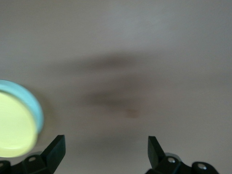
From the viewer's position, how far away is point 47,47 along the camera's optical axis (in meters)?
0.317

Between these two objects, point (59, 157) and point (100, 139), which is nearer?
point (59, 157)

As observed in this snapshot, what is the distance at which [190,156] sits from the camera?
37.3 cm

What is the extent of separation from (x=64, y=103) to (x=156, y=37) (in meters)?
0.267

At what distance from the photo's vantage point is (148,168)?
0.392 metres

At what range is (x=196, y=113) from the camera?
0.338m

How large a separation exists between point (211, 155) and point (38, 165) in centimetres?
42.9

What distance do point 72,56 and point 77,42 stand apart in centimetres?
3.3

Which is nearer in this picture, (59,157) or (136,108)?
(59,157)

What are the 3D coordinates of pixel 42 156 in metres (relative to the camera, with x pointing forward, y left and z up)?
(0.113, 0.059, -0.056)

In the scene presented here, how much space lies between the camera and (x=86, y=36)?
30.5cm

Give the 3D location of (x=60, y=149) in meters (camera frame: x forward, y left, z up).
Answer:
(0.137, 0.054, -0.061)

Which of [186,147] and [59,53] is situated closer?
[59,53]

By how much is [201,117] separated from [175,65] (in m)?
0.151

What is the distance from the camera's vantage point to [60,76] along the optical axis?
1.099 feet

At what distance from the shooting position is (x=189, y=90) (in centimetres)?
32.4

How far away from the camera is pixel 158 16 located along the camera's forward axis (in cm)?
28.5

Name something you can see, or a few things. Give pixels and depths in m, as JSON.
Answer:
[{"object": "yellow plate", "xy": [14, 125], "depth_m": 0.348}]
